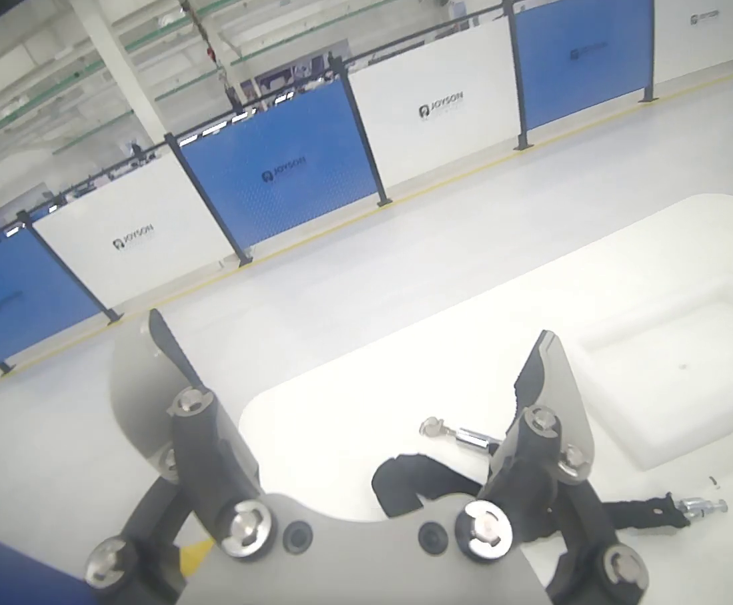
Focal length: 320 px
1. Is the surface at (191, 244) or the surface at (106, 447) the nearer one?
surface at (106, 447)
2. depth check: the surface at (550, 547) vs the surface at (111, 169), which is farther
surface at (111, 169)
3. What's the distance from my viewpoint to the surface at (63, 365)? (in feet) Leave out the unit.
8.7
